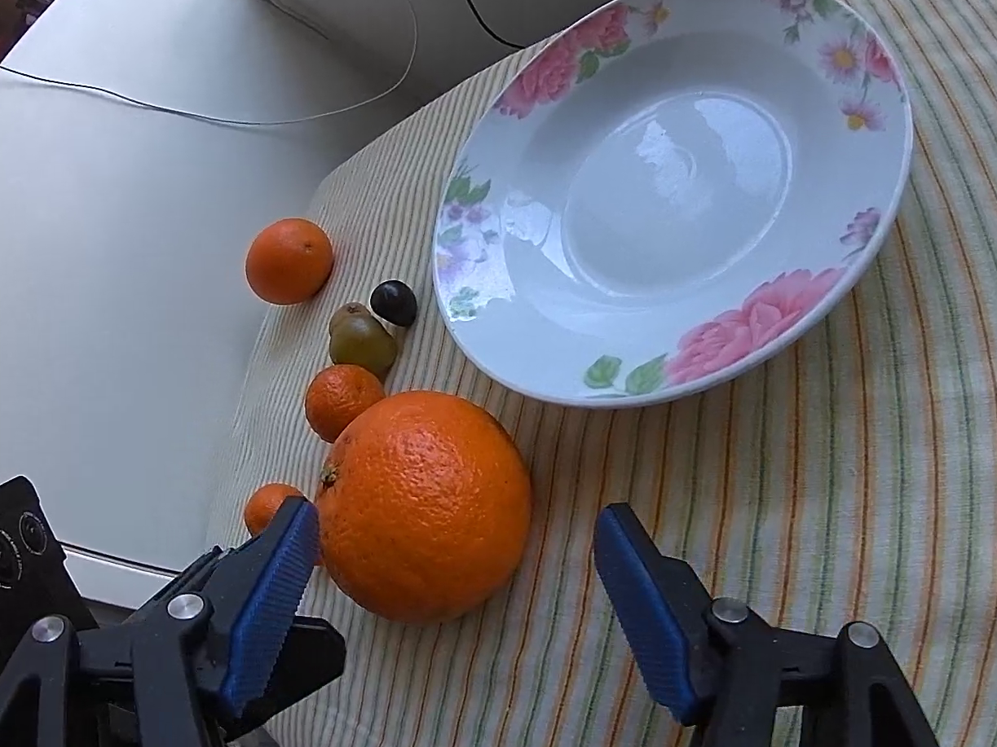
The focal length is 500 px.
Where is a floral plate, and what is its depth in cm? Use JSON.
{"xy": [688, 178], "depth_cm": 14.7}
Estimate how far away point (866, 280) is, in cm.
9.6
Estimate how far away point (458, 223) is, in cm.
19.6
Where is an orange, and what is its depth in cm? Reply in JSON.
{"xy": [425, 488], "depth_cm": 12.6}
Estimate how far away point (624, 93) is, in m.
0.173
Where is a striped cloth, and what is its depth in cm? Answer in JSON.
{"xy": [874, 488], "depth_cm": 8.1}
